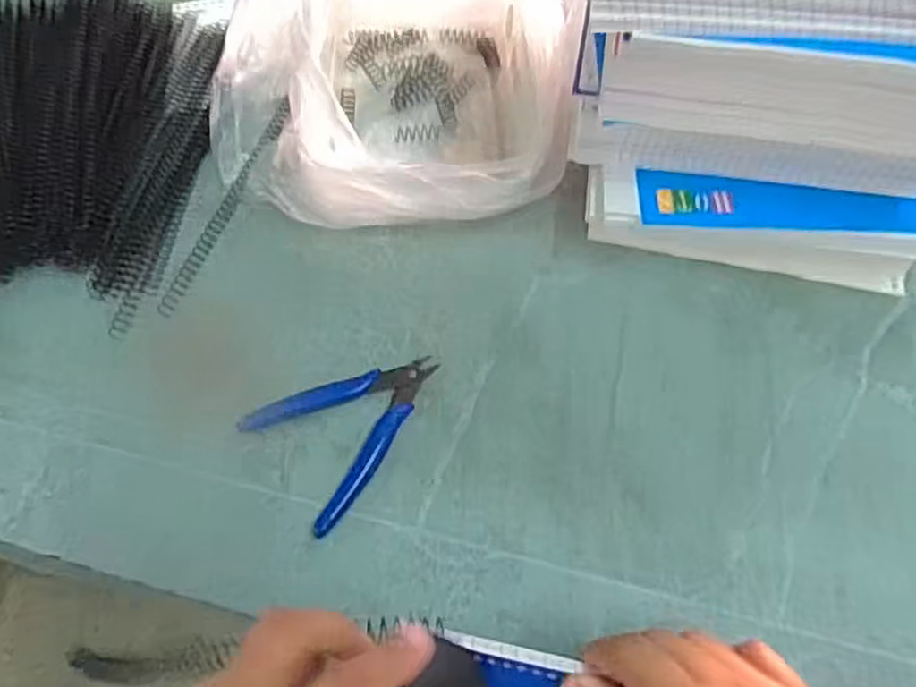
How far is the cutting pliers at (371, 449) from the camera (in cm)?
42.3
